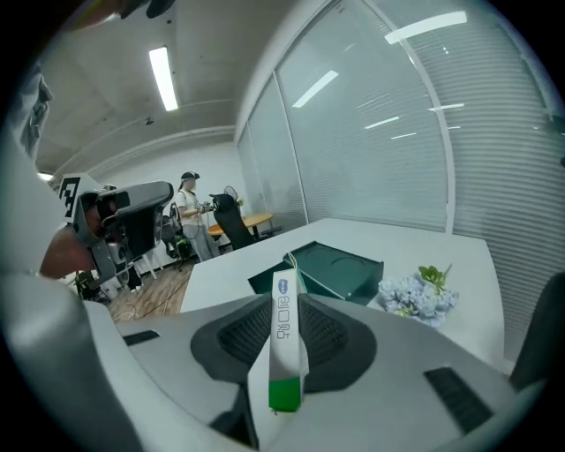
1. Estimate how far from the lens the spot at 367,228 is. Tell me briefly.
Roughly 71 cm.
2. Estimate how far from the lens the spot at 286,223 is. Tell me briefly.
Roughly 196 cm.
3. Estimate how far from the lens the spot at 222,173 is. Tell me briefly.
Roughly 328 cm.
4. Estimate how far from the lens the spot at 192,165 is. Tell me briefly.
Roughly 294 cm.
